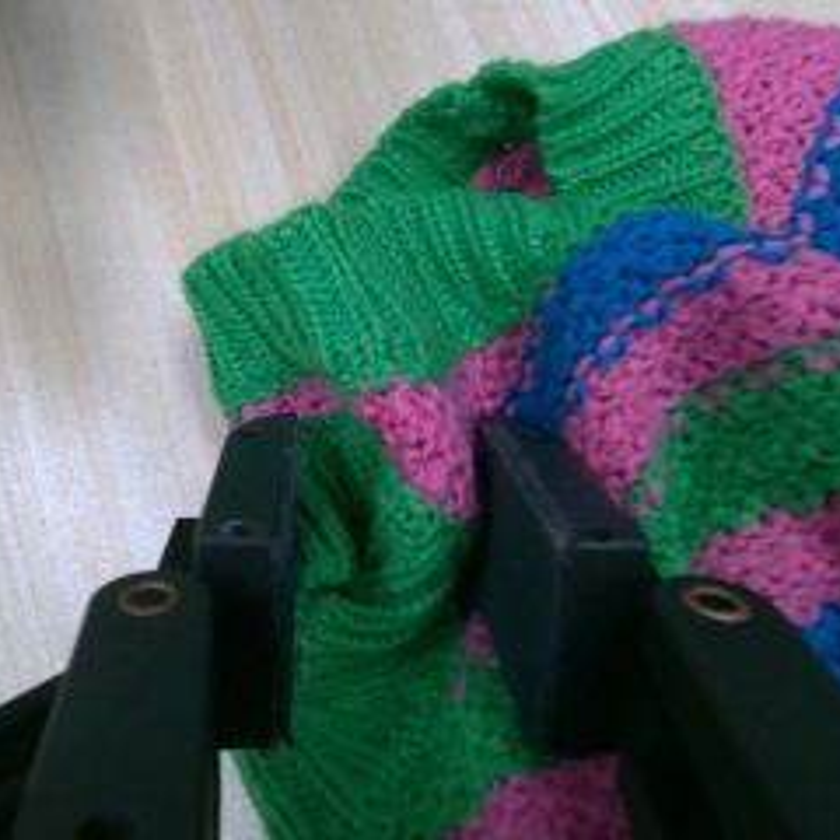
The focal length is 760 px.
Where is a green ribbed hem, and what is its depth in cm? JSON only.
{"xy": [358, 292], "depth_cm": 8.2}
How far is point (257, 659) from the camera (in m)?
0.065
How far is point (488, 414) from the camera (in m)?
0.088
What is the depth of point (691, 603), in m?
0.062
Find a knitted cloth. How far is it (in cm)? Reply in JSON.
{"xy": [684, 246], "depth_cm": 7.6}
